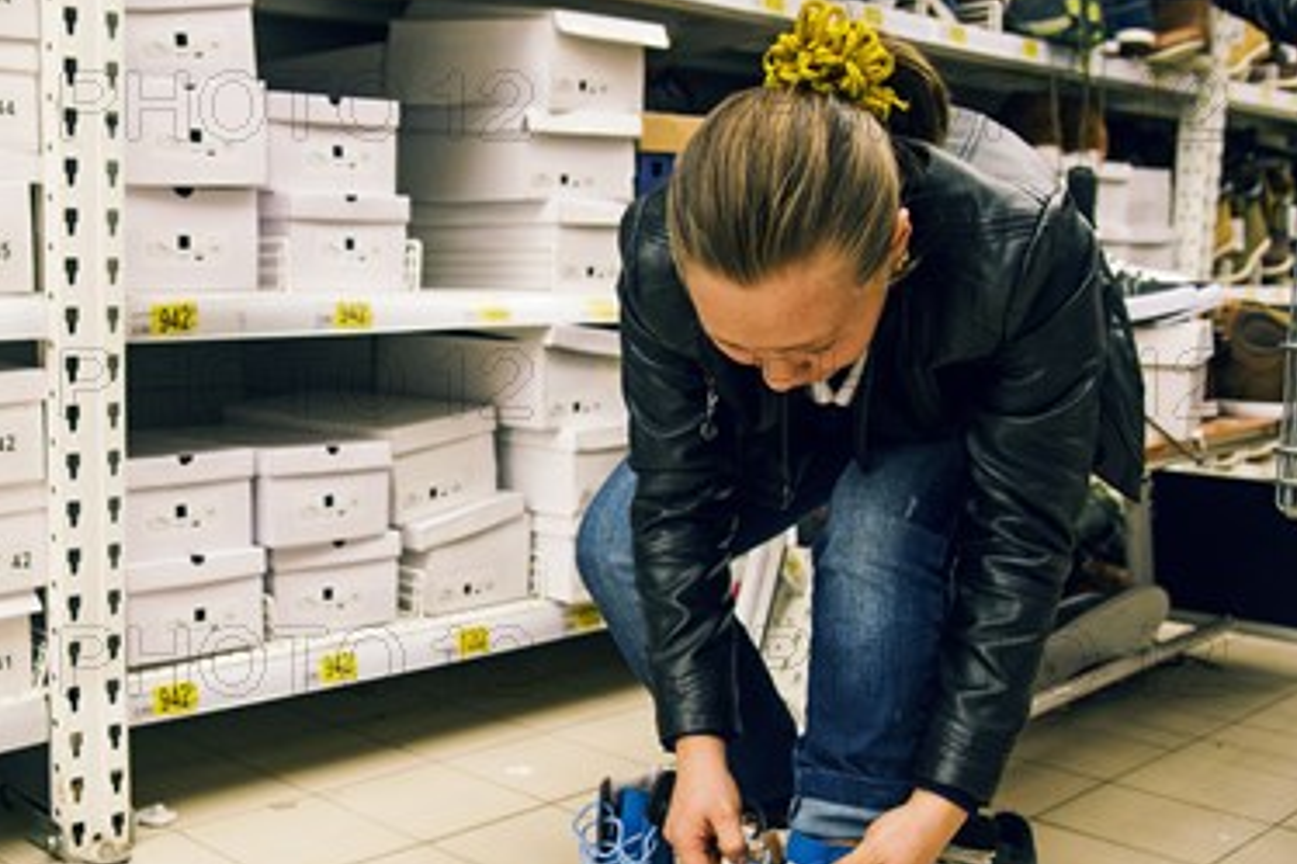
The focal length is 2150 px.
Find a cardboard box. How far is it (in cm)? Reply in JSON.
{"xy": [521, 64], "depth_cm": 269.2}
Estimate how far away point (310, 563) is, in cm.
248.9
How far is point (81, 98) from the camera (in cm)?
213.3
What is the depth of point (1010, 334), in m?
1.707
